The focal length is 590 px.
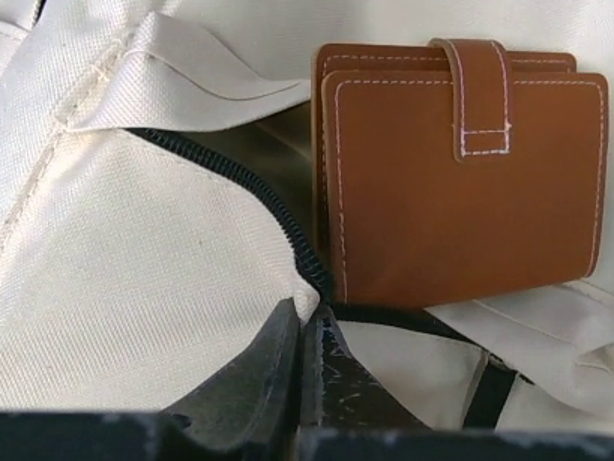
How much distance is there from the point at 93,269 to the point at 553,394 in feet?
0.50

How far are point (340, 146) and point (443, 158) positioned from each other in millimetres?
33

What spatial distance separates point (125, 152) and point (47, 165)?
0.093 ft

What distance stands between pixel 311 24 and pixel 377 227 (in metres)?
0.08

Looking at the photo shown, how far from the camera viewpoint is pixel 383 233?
0.17 metres

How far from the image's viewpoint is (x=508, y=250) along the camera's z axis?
18.6cm

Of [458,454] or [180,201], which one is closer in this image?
[458,454]

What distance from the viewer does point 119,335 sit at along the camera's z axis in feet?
0.58

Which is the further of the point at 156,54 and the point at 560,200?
the point at 560,200

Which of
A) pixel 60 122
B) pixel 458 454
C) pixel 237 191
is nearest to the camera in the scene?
pixel 458 454

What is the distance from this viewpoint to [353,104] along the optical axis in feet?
0.54

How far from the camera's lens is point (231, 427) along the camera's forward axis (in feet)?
0.24

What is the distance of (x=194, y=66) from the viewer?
0.17 m

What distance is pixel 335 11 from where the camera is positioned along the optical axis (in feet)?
0.68

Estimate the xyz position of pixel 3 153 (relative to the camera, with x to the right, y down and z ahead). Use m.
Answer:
(-0.099, -0.025, 0.196)

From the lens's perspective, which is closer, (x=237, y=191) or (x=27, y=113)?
(x=237, y=191)

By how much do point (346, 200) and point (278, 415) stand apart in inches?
3.63

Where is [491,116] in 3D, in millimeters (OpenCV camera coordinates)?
(56, -35, 178)

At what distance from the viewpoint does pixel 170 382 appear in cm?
16.9

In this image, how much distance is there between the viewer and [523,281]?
0.19 metres

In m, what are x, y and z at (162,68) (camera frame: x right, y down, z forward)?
(-0.041, -0.046, 0.169)

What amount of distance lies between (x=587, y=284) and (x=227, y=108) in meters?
0.14

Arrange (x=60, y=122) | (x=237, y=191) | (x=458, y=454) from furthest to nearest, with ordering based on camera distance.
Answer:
(x=60, y=122), (x=237, y=191), (x=458, y=454)
